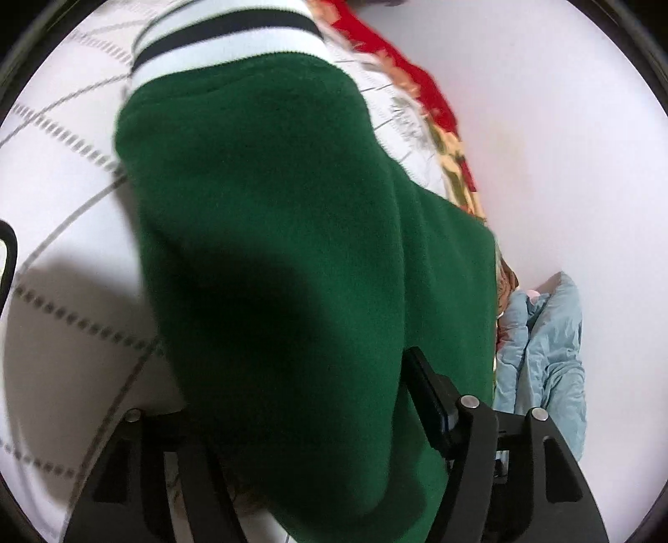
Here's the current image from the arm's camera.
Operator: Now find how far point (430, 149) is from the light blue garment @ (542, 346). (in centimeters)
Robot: 76.6
